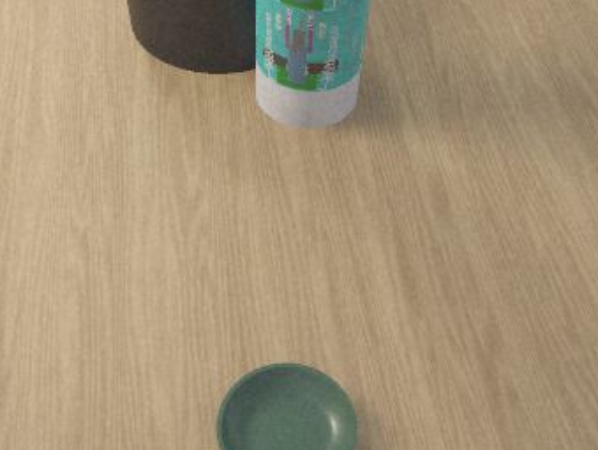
Q1. Relative to the camera, is the bowl at pixel (286, 429) nearer than the surface at (6, 27)? (Y/N)
A1. Y

Q2. Is the distance from the camera to the surface at (286, 265) smaller than the distance from the camera to the surface at (277, 110)? (Y/N)
A2. Y

Q3. Is the surface at (261, 23) further away from the camera than the surface at (503, 62)? (Y/N)
A3. N

Q4. Tell me the distance from the viewpoint to the surface at (328, 83). Use millimeters. Answer in a sentence.
A4. It's 610 millimeters away.

